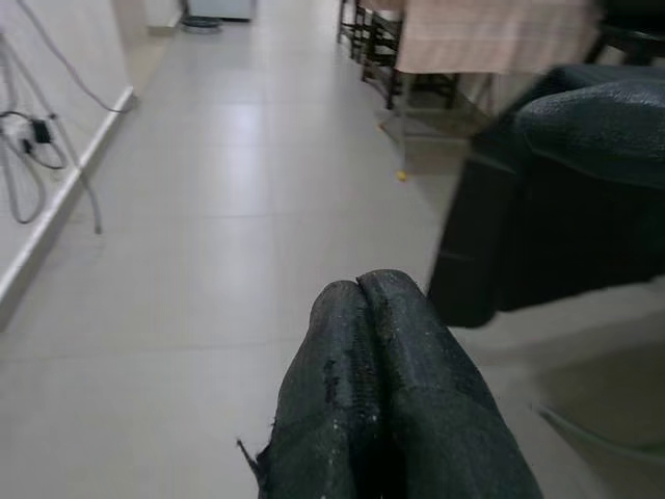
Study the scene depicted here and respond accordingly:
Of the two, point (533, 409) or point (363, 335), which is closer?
point (363, 335)

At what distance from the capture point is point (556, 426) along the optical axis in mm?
871

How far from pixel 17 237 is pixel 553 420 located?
131.2 cm

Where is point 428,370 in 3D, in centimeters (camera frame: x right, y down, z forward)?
(1.3, 1.9, 6.2)

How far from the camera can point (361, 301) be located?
82mm

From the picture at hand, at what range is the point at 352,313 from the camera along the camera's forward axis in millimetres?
77

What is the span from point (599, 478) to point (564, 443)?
81 millimetres

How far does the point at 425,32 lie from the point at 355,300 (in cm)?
113.7

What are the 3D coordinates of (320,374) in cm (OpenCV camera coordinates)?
(-0.3, 2.0, 6.4)

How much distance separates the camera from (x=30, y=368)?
0.880 metres

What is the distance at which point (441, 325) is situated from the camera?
0.240ft

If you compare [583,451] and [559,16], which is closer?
[583,451]

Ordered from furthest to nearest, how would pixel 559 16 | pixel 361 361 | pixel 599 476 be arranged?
1. pixel 559 16
2. pixel 599 476
3. pixel 361 361

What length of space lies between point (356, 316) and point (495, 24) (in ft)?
3.896

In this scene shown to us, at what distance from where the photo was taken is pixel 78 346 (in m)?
0.922

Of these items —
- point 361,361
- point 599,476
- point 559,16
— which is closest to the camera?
point 361,361

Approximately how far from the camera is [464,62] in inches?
47.67

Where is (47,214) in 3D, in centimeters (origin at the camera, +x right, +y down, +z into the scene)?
(-80.1, -8.1, 111.8)

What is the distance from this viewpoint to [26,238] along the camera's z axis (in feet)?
3.376

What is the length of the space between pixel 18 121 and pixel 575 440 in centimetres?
147.4

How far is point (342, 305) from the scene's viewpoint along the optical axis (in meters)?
0.080

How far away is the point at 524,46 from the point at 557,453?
976mm
